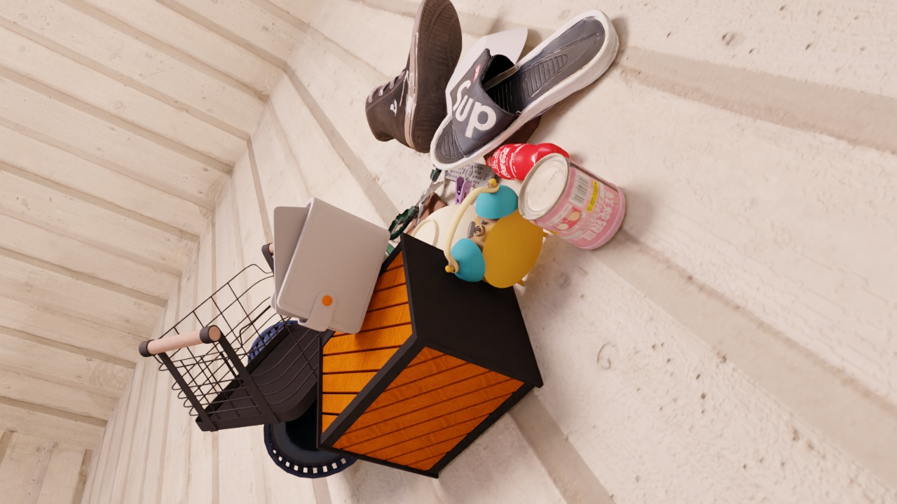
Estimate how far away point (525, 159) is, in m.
0.71
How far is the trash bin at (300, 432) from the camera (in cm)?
89.4
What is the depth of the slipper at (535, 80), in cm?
75.0
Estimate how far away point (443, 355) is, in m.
0.58
